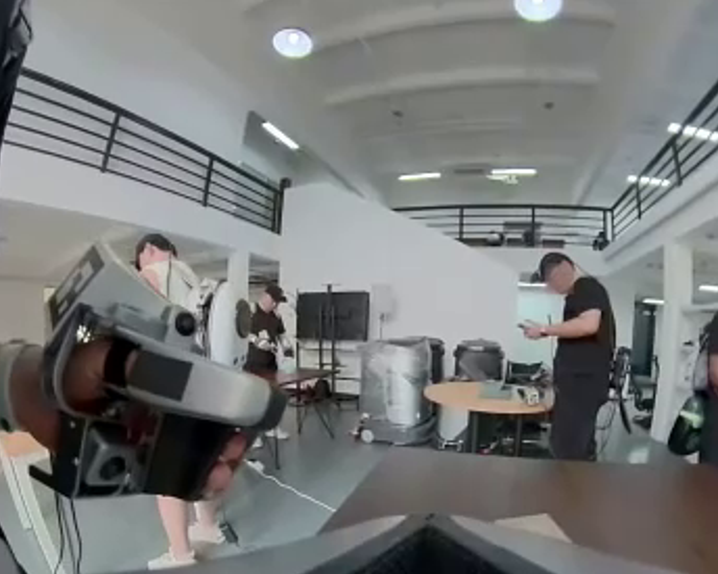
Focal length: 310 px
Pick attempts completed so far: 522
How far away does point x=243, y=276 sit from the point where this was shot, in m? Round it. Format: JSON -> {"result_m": 5.0}
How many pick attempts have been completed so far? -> 522 pick attempts have been completed so far.
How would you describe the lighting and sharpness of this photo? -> Brightly lit but slightly soft
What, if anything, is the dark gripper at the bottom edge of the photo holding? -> Nothing
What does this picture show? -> A bright, high-ceilinged workspace with several people, tables and equipment, and a large grey and black device close to the camera on the left.
